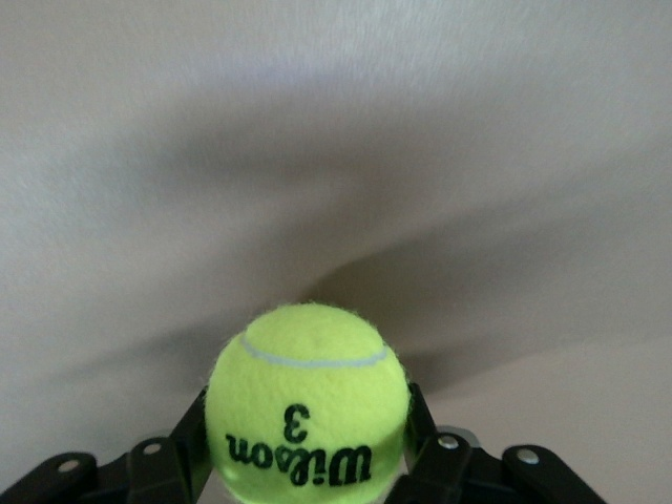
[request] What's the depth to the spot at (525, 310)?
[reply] I'd estimate 16.0 cm.
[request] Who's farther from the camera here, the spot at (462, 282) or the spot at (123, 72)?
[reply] The spot at (462, 282) is further.
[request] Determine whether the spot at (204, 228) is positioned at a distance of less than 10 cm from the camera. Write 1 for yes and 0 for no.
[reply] 0
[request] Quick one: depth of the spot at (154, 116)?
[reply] It's about 13.9 cm away.
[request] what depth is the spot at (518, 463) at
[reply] 10.1 cm.
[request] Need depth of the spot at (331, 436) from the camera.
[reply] Around 11.5 cm.
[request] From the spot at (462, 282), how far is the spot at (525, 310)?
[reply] 2.8 cm
